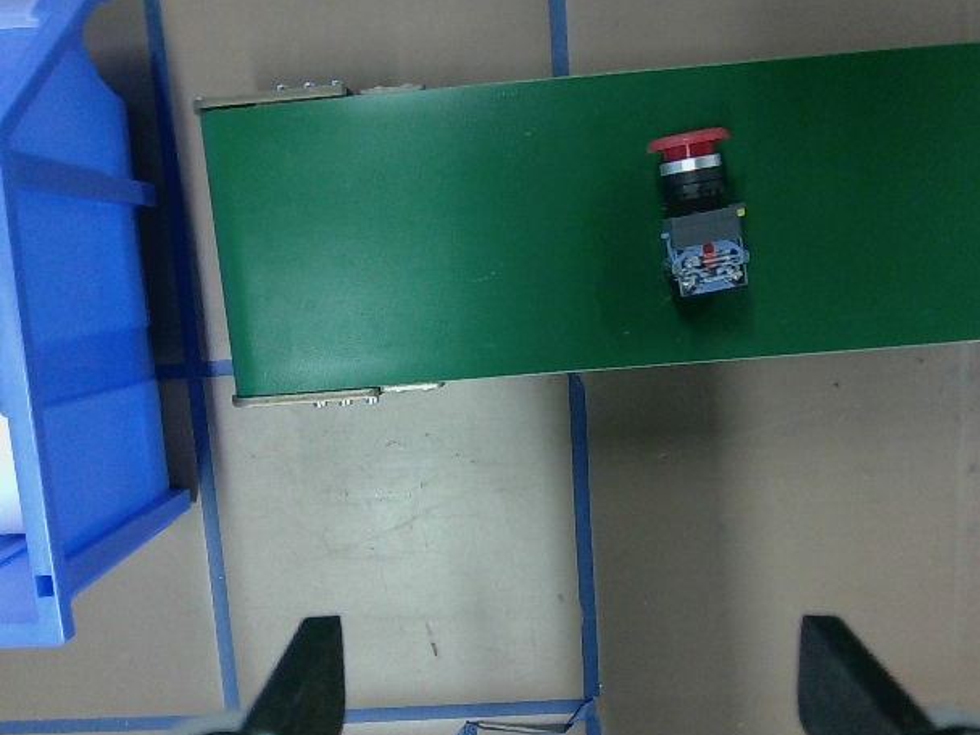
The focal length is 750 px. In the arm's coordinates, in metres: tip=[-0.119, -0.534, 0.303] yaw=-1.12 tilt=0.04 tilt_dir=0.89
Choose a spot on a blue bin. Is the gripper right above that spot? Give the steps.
Blue bin: at (87, 495)
Where the gripper would land: (551, 414)
Gap right in the image ≈ -0.240 m
Gap up in the image ≈ -0.024 m
Image right, in the arm's axes = (cos(yaw), sin(yaw)) = (cos(-1.12), sin(-1.12)) = (0.436, -0.900)
Image up, in the arm's axes = (-sin(yaw), cos(yaw)) = (0.900, 0.436)
Move = gap right × image right + gap up × image up = -0.240 × (0.436, -0.900) + (-0.024) × (0.900, 0.436) = (-0.126, 0.206) m
Goal = tip + move = (-0.119, -0.534) + (-0.126, 0.206) = (-0.245, -0.328) m
Distance to move = √((-0.126)² + 0.206²) = 0.241 m
Lined up (within 0.02 m)? 0.241 ≥ 0.02, so no
